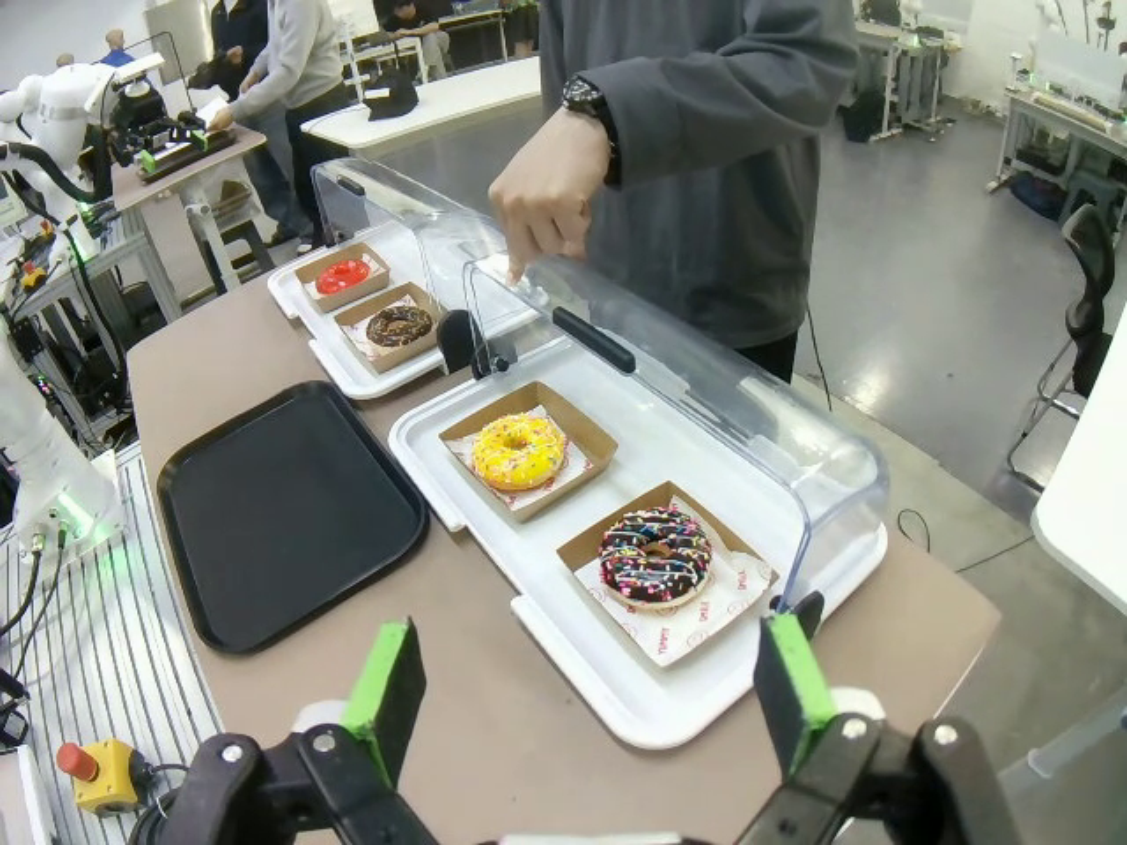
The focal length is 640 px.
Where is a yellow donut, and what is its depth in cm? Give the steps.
Location: (518, 449)
Opposite edges: (472, 452), (564, 452)
Apparent size = 564 − 472 = 92 px
Physical size ≈ 9.0 cm
Depth = focal length × physical size / apparent size = 640 × 9.0 / 92 = 62.6 cm
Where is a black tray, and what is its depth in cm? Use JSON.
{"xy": [287, 506], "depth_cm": 64.2}
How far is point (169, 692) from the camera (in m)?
0.622
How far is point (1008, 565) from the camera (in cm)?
131.3
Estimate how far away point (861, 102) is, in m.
3.585
